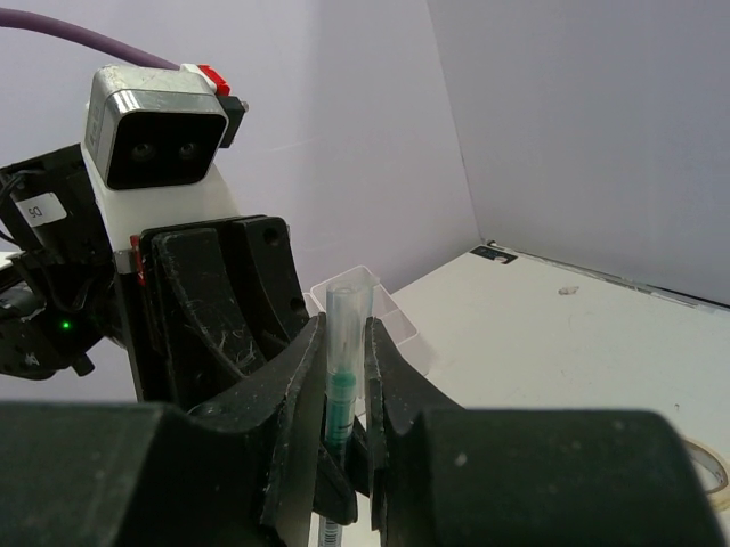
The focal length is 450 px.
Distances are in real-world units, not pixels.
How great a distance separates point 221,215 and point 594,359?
19.95 inches

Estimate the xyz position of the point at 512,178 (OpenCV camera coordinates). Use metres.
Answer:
(0.275, -0.191, 0.833)

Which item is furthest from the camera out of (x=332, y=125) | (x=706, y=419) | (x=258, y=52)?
(x=332, y=125)

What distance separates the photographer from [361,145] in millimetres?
819

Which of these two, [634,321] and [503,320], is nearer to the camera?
[634,321]

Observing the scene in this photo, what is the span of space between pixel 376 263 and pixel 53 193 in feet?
2.361

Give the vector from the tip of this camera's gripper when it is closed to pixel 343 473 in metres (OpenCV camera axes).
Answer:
(-0.001, 0.049, 0.001)

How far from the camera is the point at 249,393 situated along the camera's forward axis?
0.084 meters

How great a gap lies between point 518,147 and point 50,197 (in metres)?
0.737

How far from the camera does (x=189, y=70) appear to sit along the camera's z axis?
0.167 meters

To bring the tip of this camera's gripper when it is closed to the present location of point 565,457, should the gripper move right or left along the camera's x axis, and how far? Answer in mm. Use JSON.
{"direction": "right", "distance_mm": 21}

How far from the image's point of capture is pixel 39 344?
244 millimetres

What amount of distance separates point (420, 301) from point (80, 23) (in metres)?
0.641

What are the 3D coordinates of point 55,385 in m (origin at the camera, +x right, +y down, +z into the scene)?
(-0.492, 0.168, 0.701)

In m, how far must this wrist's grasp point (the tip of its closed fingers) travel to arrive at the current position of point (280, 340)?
0.038

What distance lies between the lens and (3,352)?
25.6 centimetres

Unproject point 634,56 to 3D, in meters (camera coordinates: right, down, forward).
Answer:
(0.333, -0.277, 0.547)

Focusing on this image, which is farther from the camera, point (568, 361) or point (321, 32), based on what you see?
point (321, 32)

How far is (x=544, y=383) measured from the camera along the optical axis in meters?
0.536

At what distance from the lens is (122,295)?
0.550ft

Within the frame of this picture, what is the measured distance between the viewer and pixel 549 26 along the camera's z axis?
2.045 feet

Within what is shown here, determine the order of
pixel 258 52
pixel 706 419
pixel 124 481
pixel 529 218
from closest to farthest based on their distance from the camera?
pixel 124 481, pixel 706 419, pixel 258 52, pixel 529 218

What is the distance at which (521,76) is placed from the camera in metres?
0.704

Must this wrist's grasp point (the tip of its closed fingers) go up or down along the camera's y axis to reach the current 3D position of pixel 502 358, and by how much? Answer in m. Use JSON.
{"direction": "down", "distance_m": 0.088}

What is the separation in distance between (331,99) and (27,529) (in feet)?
2.669

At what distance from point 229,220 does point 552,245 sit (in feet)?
2.497

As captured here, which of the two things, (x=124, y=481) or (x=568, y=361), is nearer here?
(x=124, y=481)
